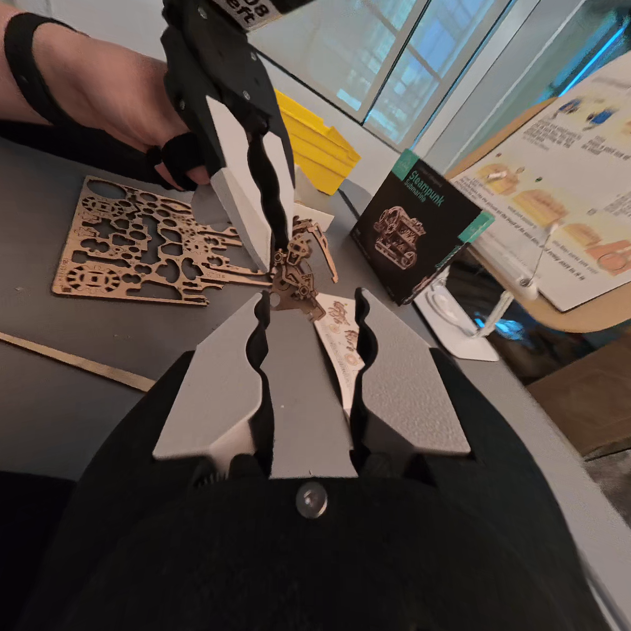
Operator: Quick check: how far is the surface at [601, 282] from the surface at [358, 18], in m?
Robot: My estimate is 3.099 m.
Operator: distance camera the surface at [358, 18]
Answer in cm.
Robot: The surface at [358, 18] sits about 220.7 cm away.
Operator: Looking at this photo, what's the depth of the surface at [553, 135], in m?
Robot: Around 0.380 m.
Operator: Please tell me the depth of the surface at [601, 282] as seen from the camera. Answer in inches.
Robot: I'd say 11.5 in.
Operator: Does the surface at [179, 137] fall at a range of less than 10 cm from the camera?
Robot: No.
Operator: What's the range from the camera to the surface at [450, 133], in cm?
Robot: It's roughly 292.1 cm from the lens.
